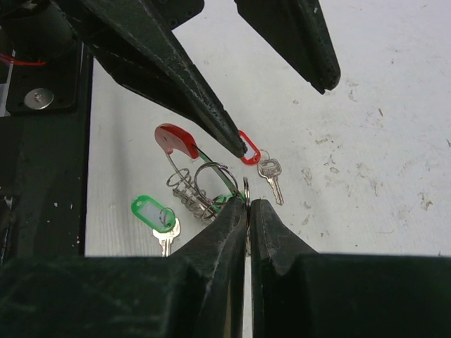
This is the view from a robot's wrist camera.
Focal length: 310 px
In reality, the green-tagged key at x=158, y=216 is 2.3cm wide.
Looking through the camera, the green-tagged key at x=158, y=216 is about 29.7cm away.
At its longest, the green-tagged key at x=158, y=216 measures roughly 4.8cm.
